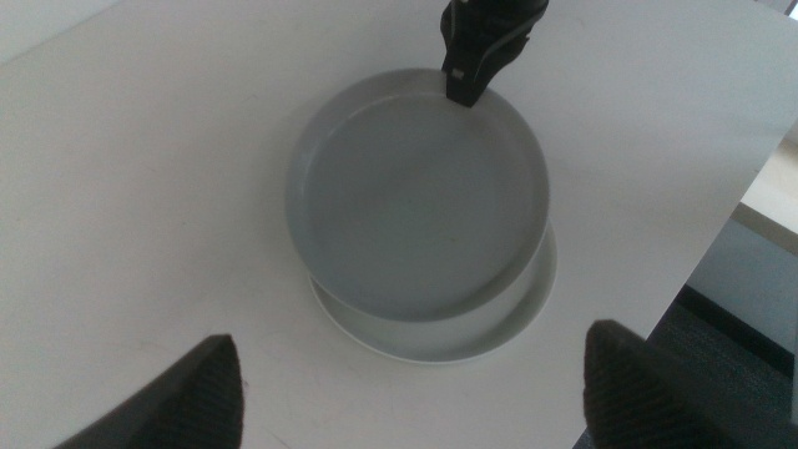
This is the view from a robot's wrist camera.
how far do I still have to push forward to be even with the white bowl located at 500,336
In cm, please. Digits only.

23.2

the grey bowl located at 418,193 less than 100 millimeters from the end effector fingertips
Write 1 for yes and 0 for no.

0

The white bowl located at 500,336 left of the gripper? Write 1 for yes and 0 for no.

0

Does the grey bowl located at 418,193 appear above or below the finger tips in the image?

above

